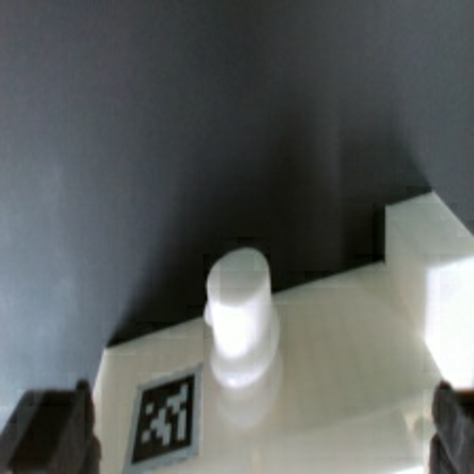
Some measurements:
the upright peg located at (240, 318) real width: 2.1 centimetres
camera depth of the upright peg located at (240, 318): 9.8 centimetres
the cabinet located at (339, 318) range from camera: 12.7 centimetres
